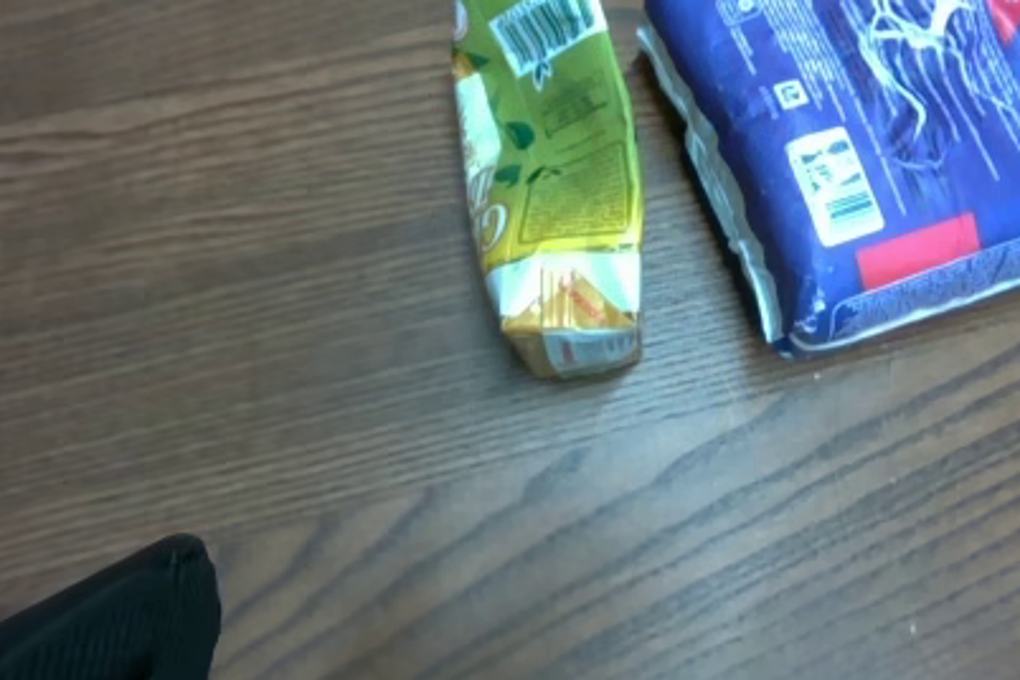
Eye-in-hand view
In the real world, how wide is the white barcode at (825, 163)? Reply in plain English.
18 millimetres
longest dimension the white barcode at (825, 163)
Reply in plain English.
Roughly 32 millimetres.
